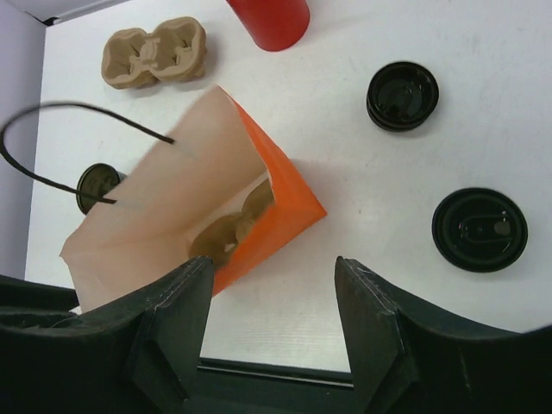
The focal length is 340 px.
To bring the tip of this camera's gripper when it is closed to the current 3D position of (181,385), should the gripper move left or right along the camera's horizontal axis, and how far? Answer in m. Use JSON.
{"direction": "left", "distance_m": 0.024}

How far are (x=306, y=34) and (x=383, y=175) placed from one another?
270 millimetres

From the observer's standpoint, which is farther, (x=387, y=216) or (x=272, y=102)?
(x=272, y=102)

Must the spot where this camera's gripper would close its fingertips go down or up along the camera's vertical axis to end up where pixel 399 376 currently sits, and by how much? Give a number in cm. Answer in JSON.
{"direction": "down", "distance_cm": 1.8}

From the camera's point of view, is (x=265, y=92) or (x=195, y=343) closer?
(x=195, y=343)

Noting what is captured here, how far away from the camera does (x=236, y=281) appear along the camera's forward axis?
538mm

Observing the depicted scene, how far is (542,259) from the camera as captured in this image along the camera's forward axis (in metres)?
0.405

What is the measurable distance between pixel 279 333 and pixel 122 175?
0.352 meters

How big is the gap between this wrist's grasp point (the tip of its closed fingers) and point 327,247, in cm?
36.0

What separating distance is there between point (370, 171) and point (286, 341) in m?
0.277

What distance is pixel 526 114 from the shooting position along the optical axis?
0.431 m

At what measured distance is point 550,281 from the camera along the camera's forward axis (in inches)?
15.71

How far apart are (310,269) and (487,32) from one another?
41.0 centimetres

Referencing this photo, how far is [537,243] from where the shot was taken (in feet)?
1.340

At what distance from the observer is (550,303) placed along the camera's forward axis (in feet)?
1.301

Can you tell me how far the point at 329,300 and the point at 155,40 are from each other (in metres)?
0.528

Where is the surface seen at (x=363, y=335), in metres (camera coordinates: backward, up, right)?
(-0.100, -0.038, 0.026)

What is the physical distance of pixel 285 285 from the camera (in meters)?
0.511

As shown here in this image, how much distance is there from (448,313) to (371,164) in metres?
0.430

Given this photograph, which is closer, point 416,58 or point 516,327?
point 516,327

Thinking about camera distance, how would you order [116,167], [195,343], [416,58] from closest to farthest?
[195,343] → [416,58] → [116,167]

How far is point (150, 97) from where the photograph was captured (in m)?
0.652

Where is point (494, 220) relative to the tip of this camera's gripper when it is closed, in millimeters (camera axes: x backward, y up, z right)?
(-189, 4, 224)

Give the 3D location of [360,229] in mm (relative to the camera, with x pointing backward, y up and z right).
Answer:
(-484, -34, 122)

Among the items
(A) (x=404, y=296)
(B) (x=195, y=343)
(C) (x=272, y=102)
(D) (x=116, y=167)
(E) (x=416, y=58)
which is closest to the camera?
(A) (x=404, y=296)

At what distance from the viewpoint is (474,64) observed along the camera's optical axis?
1.508 ft

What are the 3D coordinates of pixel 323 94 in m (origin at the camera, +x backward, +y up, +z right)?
(-0.530, 0.175, 0.078)
